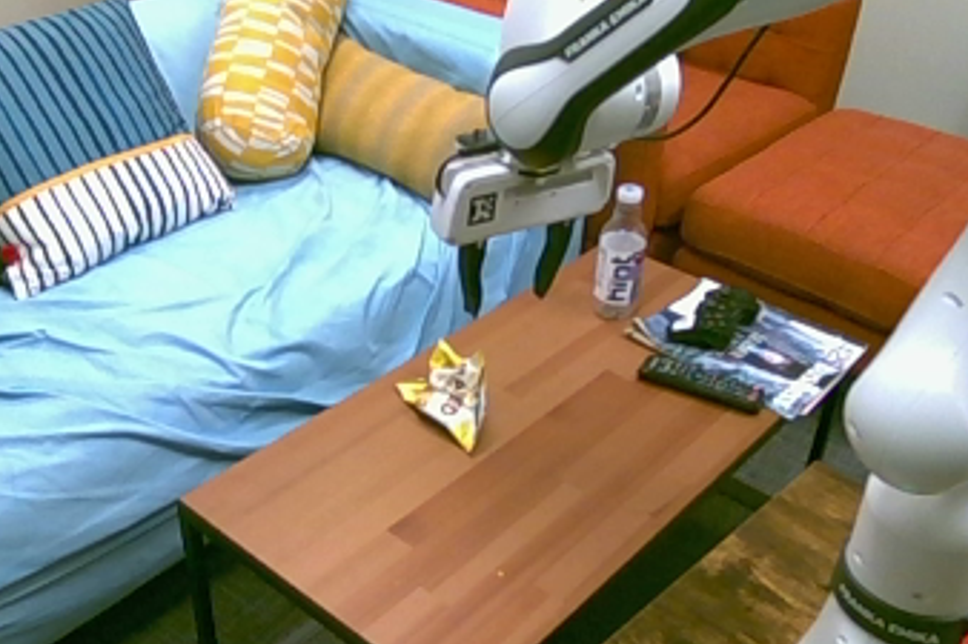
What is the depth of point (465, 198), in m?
1.06
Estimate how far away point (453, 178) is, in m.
1.06
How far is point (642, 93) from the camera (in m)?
0.94
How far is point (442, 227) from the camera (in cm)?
108.0
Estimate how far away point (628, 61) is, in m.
0.84
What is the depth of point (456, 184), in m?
1.05
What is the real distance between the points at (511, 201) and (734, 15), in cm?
34.0
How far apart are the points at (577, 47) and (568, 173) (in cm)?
26.7
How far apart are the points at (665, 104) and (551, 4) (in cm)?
13.0
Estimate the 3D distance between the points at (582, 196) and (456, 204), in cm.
15.8
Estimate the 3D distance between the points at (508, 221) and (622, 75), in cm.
28.0
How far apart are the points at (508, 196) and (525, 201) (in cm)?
2.2
